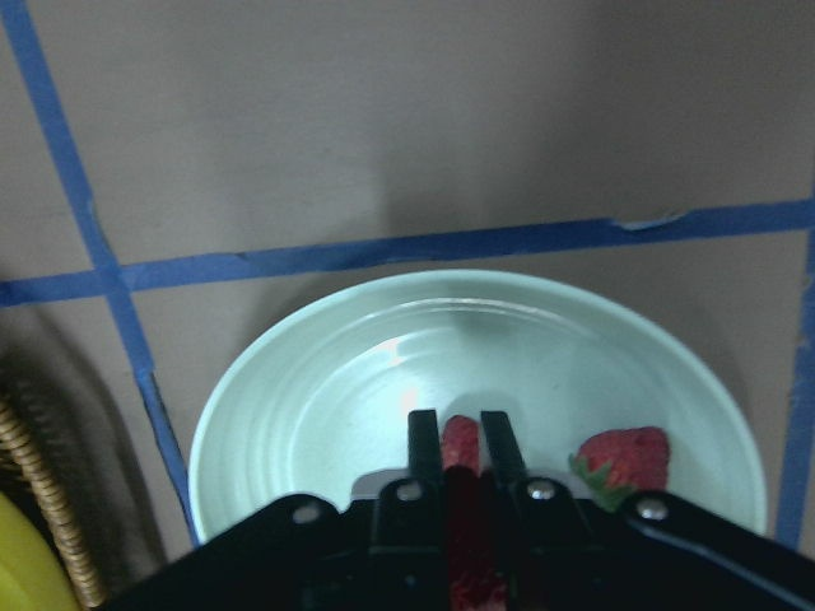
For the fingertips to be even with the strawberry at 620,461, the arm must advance 3.0 centimeters.
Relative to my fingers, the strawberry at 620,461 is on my right.
